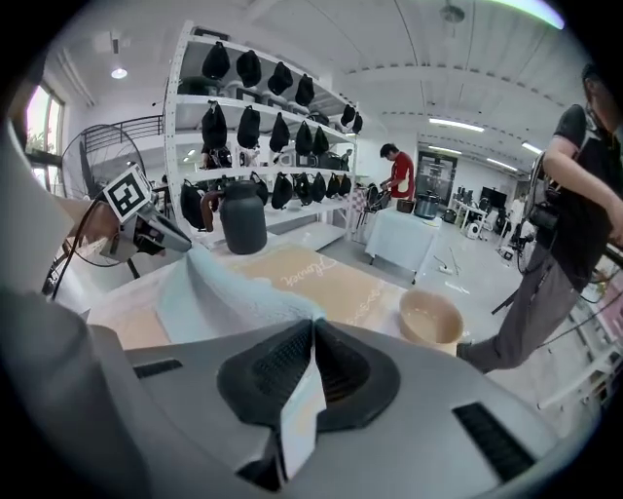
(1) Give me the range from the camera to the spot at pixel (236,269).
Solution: 0.365 metres
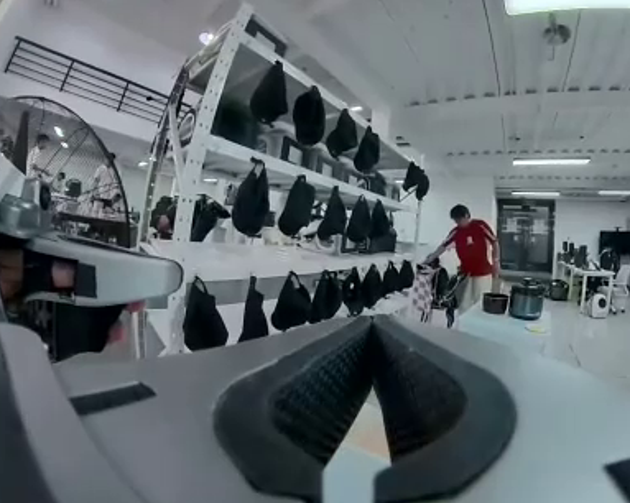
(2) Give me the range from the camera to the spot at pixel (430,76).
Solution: 1.935 metres
